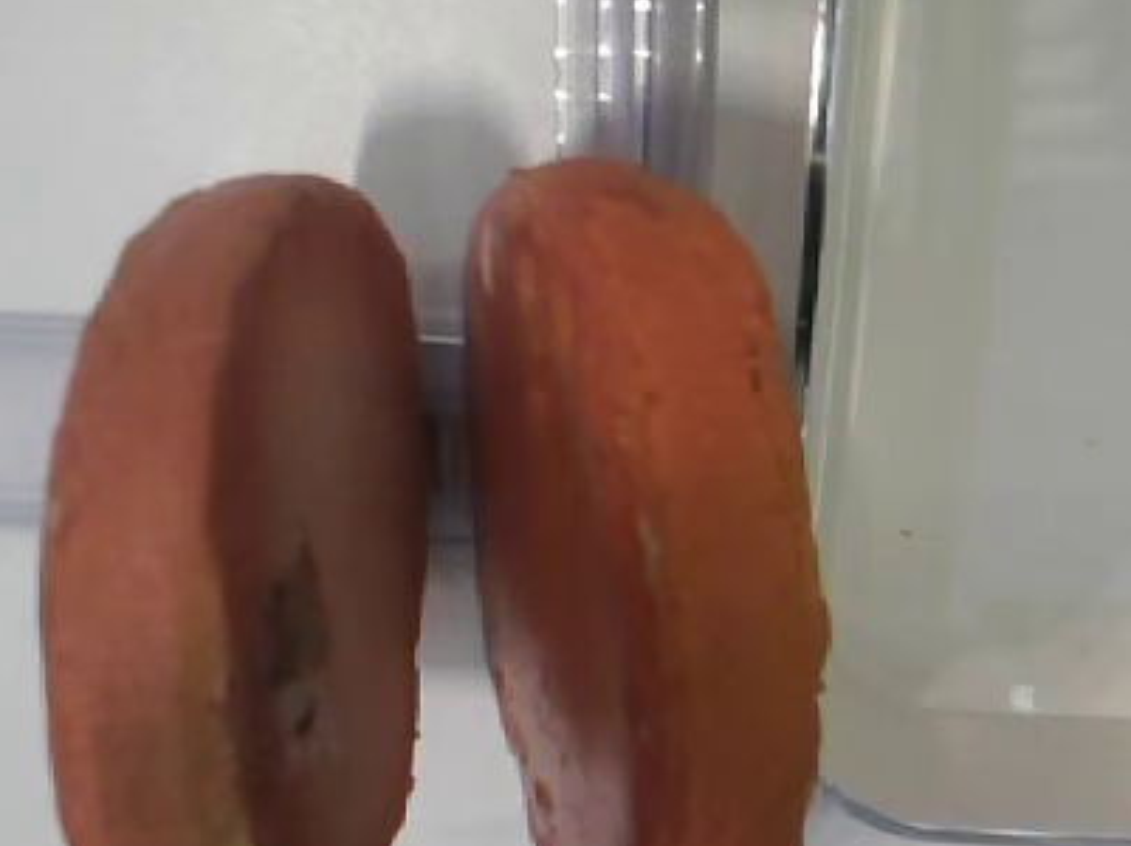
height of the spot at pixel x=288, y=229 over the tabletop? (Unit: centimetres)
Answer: Roughly 6.1 cm
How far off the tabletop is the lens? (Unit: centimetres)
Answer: Roughly 20.4 cm
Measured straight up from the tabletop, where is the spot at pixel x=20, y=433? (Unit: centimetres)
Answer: Roughly 0.0 cm
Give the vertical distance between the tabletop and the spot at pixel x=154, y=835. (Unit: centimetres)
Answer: Roughly 10.1 cm
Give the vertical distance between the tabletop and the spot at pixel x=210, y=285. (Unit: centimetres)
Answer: Roughly 7.7 cm
